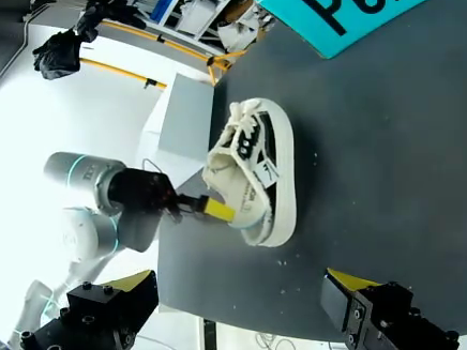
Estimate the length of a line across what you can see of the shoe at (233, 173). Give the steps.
Real size ≈ 13.7 cm
Edges: (202, 175), (292, 171)
Apparent size = √((292 - 202)² + (175 - 171)²) = 90 px
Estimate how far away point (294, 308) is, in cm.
27.6
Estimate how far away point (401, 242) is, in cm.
18.5
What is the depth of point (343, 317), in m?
0.078
